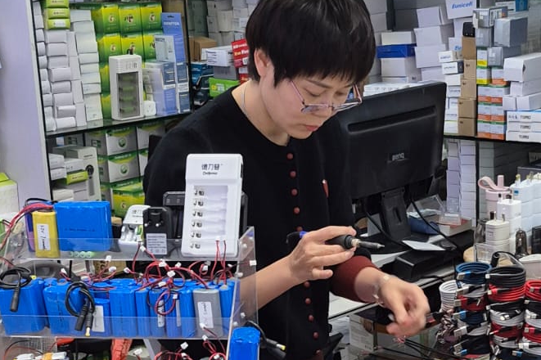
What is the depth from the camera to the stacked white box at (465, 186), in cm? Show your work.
Edge pixels: (465, 139), (462, 220)
Physical size across the view ≈ 38.0 cm
Size in the image = √((465 - 462)² + (220 - 139)²) = 81 px
Focal length ≈ 1140 px
Distance from the camera = focal length · physical size / size in the image = 1140 · 38.0 / 81 = 534.8 cm
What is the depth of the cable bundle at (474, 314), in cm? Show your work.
Edge pixels: (471, 262), (472, 355)
Physical size across the view ≈ 20.5 cm
Size in the image = √((472 - 471)² + (355 - 262)²) = 93 px
Distance from the camera = focal length · physical size / size in the image = 1140 · 20.5 / 93 = 251.3 cm
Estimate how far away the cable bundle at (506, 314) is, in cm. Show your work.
Edge pixels: (507, 253), (503, 359)
Physical size across the view ≈ 23.5 cm
Size in the image = √((507 - 503)² + (359 - 253)²) = 106 px
Distance from the camera = focal length · physical size / size in the image = 1140 · 23.5 / 106 = 252.7 cm
